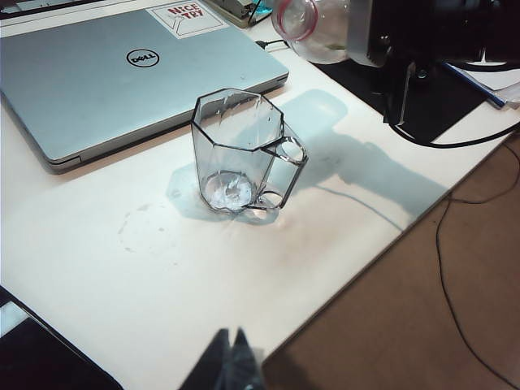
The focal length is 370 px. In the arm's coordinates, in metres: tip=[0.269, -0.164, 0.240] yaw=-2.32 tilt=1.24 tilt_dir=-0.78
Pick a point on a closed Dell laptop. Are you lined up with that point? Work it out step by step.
Closed Dell laptop: pixel (122, 80)
Spot straight below the gripper: below the image
Error right in the image ≈ -0.151 m
Error up in the image ≈ 0.361 m
Image right, in the arm's axes = (cos(yaw), sin(yaw)) = (cos(-2.32), sin(-2.32)) = (-0.681, -0.732)
Image up, in the arm's axes = (-sin(yaw), cos(yaw)) = (0.732, -0.681)
Move = error right × image right + error up × image up = -0.151 × (-0.681, -0.732) + 0.361 × (0.732, -0.681) = (0.367, -0.135) m
Goal = tip + move = (0.269, -0.164) + (0.367, -0.135) = (0.636, -0.299) m
Distance to move = √(0.367² + (-0.135)²) = 0.391 m
Lined up (within 0.02 m)? 0.391 ≥ 0.02, so no
